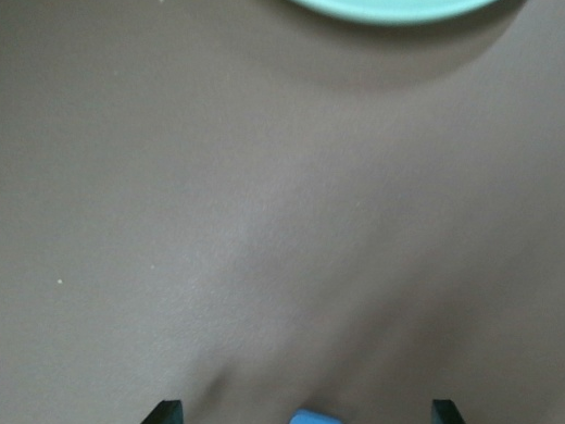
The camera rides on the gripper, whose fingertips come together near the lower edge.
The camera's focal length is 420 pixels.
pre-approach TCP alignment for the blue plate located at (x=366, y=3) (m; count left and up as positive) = -0.025, 0.172
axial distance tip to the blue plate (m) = 0.042
